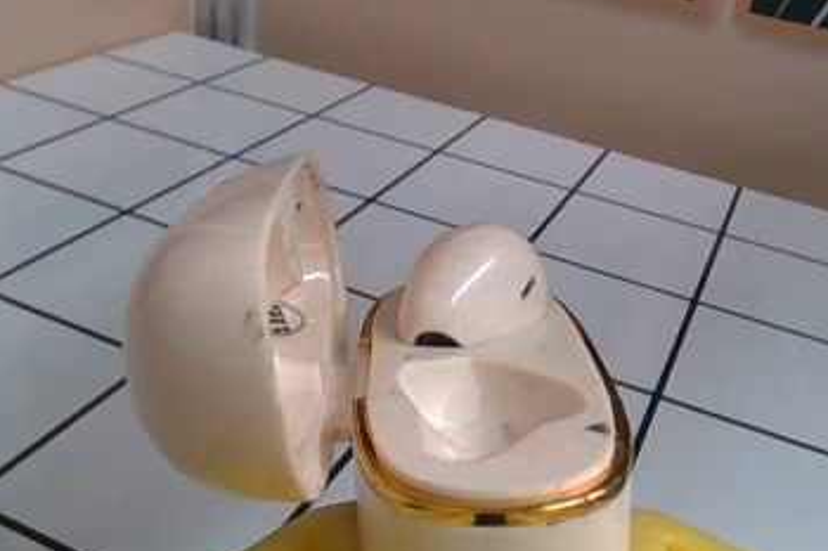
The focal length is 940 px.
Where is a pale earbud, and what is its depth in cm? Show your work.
Location: (479, 289)
Endpoints: (405, 286), (547, 286)
Apparent size = 547 - 405 = 142 px
Actual size ~ 1.5 cm
Depth = focal length * actual size / apparent size = 940 * 1.5 / 142 = 9.9 cm
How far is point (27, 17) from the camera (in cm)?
66.9
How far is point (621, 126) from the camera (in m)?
0.761
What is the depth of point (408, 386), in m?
0.081
